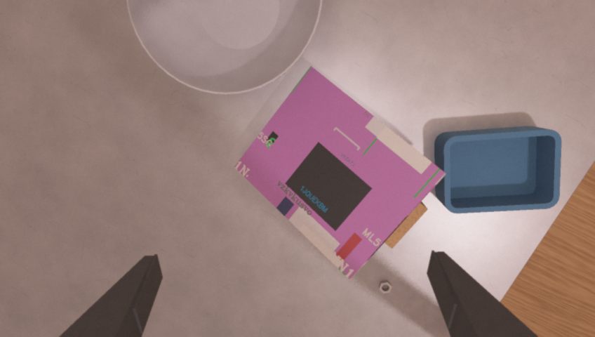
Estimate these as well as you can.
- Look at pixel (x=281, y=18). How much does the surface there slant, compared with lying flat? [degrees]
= 29
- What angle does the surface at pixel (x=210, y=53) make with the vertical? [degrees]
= 58
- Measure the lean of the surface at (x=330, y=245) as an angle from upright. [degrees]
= 69
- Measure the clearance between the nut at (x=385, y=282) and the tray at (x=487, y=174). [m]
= 0.137
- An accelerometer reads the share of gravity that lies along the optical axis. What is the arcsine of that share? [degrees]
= 78
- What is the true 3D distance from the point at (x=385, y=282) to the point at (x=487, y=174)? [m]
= 0.206
